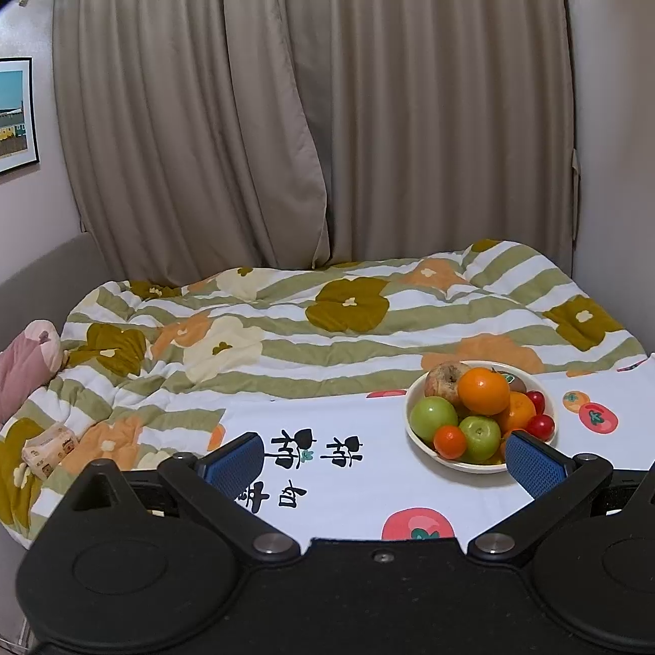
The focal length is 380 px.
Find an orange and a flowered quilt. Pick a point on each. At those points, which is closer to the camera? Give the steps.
Orange: pixel (483, 390), depth ~ 39.4 cm
Flowered quilt: pixel (150, 378), depth ~ 88.9 cm
Compare the depths: 39.4 < 88.9
Closer to the camera: orange
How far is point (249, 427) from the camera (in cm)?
49.6
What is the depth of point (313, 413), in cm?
51.6
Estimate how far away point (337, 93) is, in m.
1.06
